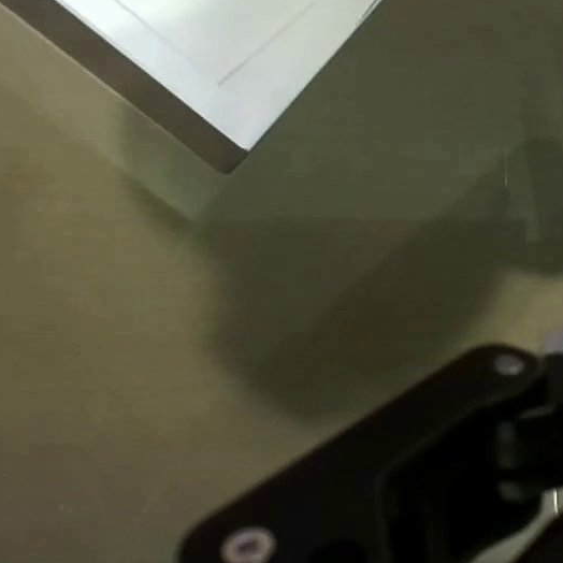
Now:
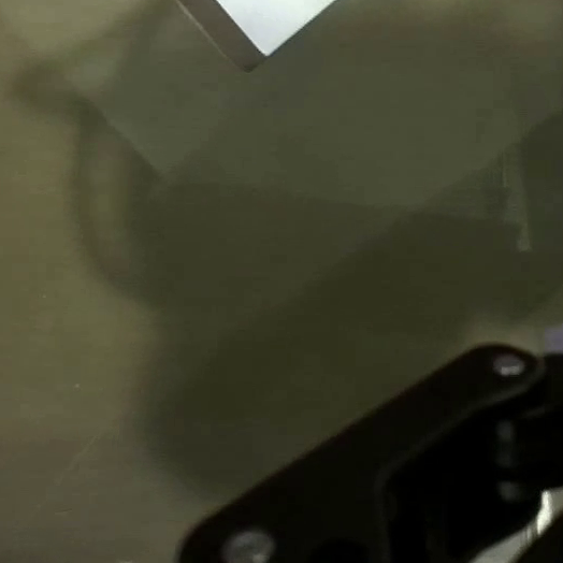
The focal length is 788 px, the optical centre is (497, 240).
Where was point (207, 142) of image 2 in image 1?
[202, 230]
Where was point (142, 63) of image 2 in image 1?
[136, 175]
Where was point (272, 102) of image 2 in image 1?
[249, 191]
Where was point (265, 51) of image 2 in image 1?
[238, 145]
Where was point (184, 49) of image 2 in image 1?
[168, 159]
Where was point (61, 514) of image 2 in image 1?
[140, 544]
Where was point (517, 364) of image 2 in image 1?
on the gripper
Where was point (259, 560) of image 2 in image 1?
on the gripper
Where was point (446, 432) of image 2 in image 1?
on the gripper
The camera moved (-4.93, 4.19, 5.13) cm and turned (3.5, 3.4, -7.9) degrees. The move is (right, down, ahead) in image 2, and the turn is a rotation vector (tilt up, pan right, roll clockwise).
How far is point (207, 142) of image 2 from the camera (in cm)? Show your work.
Same point in image 1: (202, 230)
Lens distortion: small
With the camera's turn undone = (202, 230) rotated by (-3.5, -3.4, 7.9) degrees = (149, 234)
Disparity in y = 234 - 142 = 92 px
Pixels from centre = 234 - 240 = -6 px
Depth = (focal length * move down - pixels from centre * move ahead) / disparity = (788 * 4.19 - (-6) * 5.13) / 92 = (3301.72 - (-30.78)) / 92 = 3332.5 / 92 = 36.2 cm
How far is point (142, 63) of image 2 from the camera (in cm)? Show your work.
Same point in image 1: (136, 175)
Lens distortion: small
With the camera's turn undone = (136, 175) rotated by (-3.5, -3.4, 7.9) degrees = (89, 169)
Disparity in y = 169 - 63 = 106 px
Pixels from centre = 169 - 240 = -71 px
Depth = (focal length * move down - pixels from centre * move ahead) / disparity = (788 * 4.19 - (-71) * 5.13) / 106 = (3301.72 - (-364.23)) / 106 = 3665.95 / 106 = 34.6 cm
